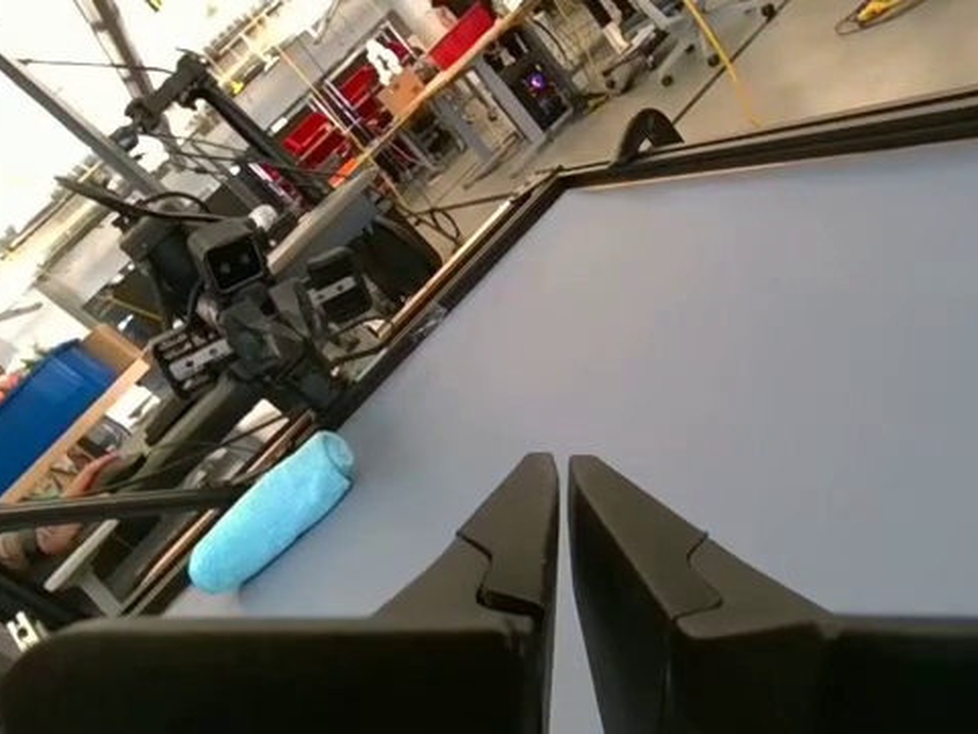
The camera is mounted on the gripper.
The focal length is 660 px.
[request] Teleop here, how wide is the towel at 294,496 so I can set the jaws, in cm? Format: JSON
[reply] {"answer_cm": 6.3}
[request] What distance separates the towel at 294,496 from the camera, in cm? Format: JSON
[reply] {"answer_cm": 59.7}
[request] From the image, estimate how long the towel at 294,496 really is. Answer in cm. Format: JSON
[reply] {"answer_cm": 18.6}
